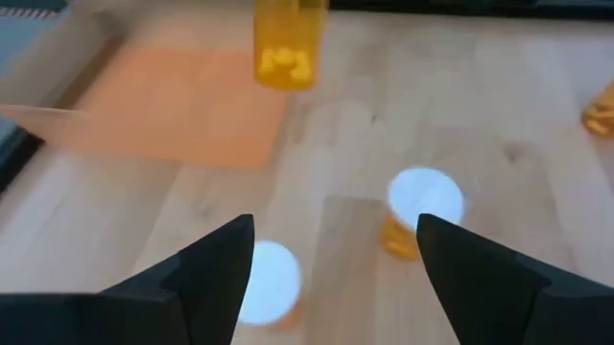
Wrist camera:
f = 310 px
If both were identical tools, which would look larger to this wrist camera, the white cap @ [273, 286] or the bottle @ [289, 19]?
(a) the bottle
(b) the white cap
a

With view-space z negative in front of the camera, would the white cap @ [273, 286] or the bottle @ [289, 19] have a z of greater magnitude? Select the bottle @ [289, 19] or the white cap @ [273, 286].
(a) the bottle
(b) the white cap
b

